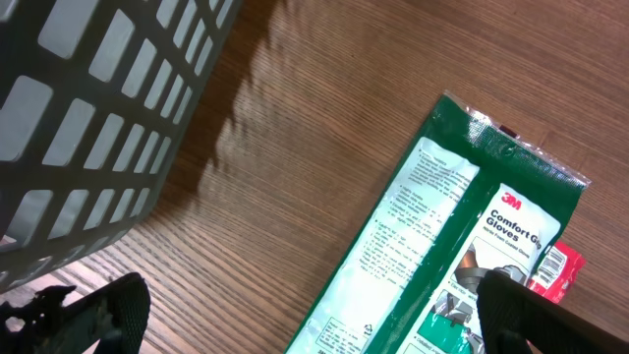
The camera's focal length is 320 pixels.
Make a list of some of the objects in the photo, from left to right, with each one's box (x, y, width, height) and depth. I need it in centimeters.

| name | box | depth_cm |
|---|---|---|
| gray plastic basket | [0, 0, 242, 293] | 12.9 |
| green glove packet | [286, 92, 304, 262] | 24.6 |
| red packet | [528, 242, 58, 62] | 25.1 |

